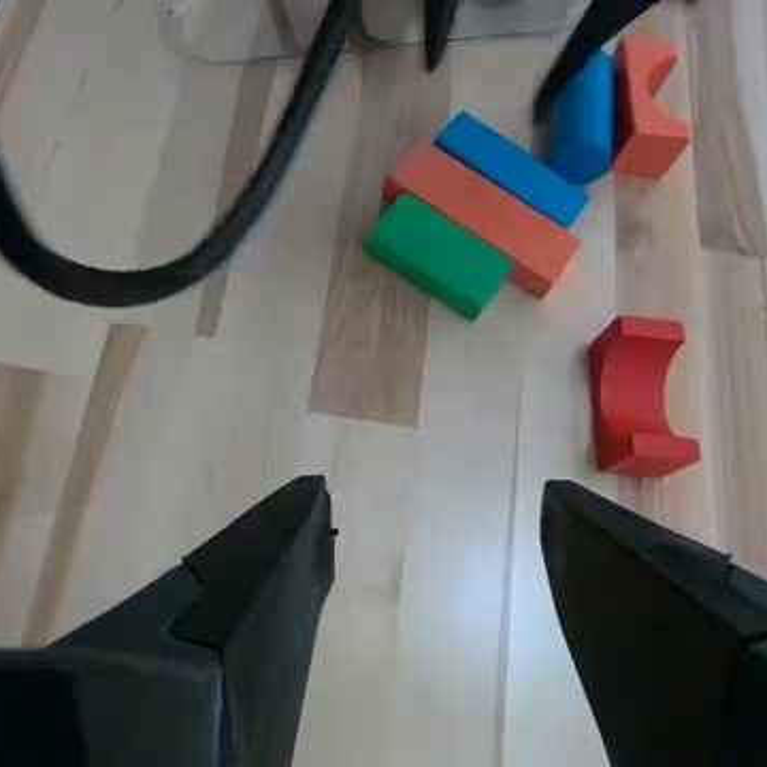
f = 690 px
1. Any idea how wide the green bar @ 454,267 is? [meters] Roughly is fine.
0.03
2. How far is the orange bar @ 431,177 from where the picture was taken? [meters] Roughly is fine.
0.32
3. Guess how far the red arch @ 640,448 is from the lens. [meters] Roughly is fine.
0.26
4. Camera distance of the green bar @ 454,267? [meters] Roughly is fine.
0.30
